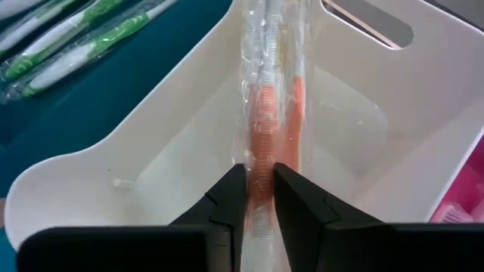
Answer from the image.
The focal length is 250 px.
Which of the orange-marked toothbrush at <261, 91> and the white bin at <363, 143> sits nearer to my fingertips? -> The orange-marked toothbrush.
